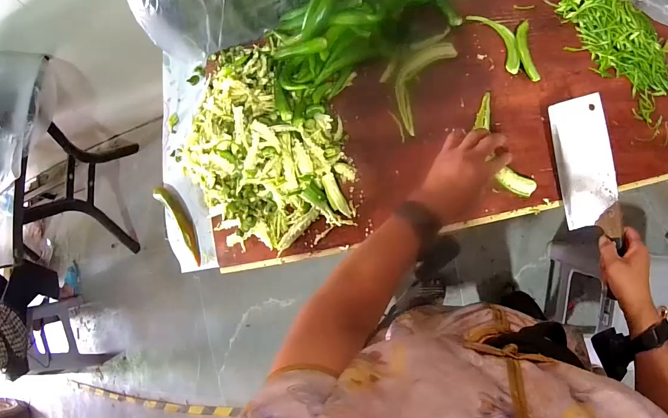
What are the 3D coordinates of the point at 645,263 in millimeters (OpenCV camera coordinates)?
(380, 74, 330)

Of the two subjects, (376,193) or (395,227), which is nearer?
(395,227)

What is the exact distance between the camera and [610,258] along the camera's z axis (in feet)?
1.17

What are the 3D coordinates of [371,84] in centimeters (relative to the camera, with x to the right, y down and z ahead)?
(5.5, -19.9, 56.1)

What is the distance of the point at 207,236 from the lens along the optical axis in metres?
0.61

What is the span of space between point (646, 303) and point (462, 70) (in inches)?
17.23

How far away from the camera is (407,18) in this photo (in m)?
0.54

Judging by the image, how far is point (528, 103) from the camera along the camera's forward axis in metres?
0.50

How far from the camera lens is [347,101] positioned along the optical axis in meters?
0.57

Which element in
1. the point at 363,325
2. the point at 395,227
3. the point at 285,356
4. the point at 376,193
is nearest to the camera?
the point at 285,356

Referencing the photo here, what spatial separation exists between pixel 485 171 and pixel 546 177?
15.5 cm

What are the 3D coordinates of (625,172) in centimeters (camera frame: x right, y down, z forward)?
(46.7, -5.8, 45.4)

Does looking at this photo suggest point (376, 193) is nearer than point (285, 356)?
No

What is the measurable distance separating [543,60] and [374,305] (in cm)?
47.1

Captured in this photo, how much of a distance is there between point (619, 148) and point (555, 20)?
9.87 inches

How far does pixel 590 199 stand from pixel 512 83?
0.746 ft

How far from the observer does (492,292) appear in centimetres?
111.0

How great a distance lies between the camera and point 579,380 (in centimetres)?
22.1

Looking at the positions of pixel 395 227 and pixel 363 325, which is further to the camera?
pixel 395 227

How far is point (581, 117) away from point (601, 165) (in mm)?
74

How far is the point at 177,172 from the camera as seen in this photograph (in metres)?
0.63

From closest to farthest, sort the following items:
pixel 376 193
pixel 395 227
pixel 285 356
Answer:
pixel 285 356 < pixel 395 227 < pixel 376 193

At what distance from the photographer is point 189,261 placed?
2.038 feet
